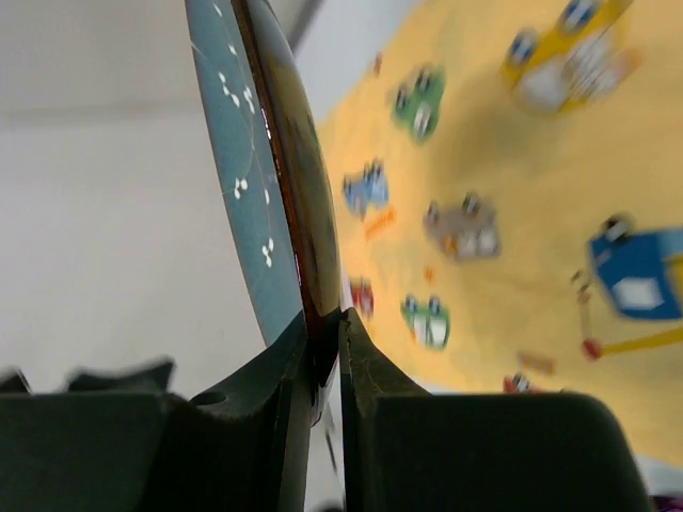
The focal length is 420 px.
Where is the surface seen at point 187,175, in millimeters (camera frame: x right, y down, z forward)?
(-310, -166, 835)

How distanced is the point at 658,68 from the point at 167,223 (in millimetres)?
793

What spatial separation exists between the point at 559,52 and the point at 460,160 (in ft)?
0.389

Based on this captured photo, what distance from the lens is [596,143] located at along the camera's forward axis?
0.247 meters

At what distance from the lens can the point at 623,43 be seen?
0.727ft

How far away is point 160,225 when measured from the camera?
0.817 m

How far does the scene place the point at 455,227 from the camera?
0.389 meters

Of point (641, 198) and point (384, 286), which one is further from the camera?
point (384, 286)

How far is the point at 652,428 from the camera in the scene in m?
0.252

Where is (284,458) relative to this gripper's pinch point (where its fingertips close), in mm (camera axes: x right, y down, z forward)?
(-2, 6, -95)

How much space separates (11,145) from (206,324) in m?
0.468

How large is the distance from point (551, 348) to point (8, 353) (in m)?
0.855

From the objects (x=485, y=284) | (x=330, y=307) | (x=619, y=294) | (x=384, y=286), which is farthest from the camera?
(x=384, y=286)

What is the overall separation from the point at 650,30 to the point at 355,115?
0.350 meters

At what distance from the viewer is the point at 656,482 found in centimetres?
25.8

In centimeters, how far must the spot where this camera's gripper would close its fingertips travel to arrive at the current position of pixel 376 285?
42.5

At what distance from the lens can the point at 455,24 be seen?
33.3cm

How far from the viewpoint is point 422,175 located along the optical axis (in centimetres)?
41.9

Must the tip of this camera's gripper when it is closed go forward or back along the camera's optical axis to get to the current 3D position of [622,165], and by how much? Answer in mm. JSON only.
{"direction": "forward", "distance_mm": 86}

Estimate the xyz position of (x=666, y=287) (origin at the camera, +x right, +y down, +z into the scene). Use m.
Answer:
(0.176, 0.015, 0.228)

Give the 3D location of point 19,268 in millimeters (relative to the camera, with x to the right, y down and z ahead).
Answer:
(-572, 16, 736)

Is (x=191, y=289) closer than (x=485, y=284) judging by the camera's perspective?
No

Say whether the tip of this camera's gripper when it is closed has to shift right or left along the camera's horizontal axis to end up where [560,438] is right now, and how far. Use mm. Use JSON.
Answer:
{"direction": "right", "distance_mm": 21}

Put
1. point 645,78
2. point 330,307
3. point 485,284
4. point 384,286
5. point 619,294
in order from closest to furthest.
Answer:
point 330,307
point 645,78
point 619,294
point 485,284
point 384,286

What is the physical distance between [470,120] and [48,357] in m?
0.808

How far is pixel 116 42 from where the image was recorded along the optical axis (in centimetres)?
60.5

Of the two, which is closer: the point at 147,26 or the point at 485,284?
the point at 485,284
